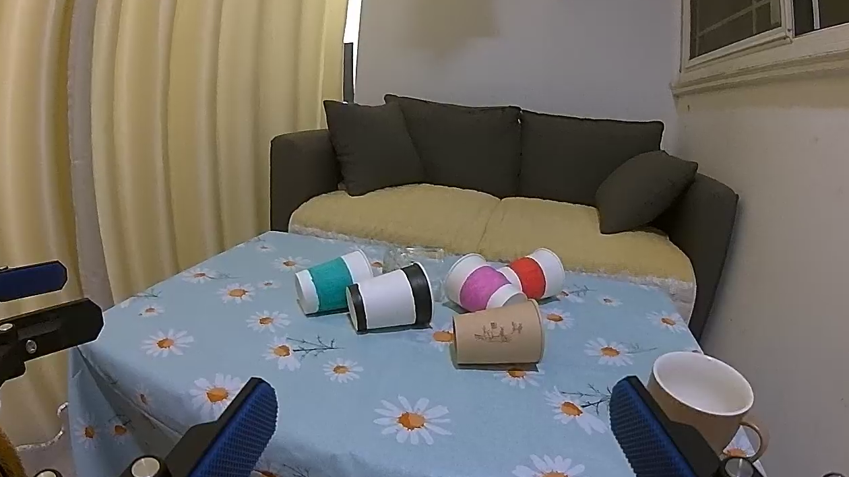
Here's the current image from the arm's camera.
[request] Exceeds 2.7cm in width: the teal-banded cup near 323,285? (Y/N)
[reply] Y
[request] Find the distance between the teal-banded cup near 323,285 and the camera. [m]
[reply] about 0.492m
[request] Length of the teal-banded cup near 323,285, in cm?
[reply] about 10.3cm
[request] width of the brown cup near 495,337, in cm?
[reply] about 5.8cm
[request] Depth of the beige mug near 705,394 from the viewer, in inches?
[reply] about 11.4in
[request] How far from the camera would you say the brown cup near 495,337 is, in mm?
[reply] about 404mm
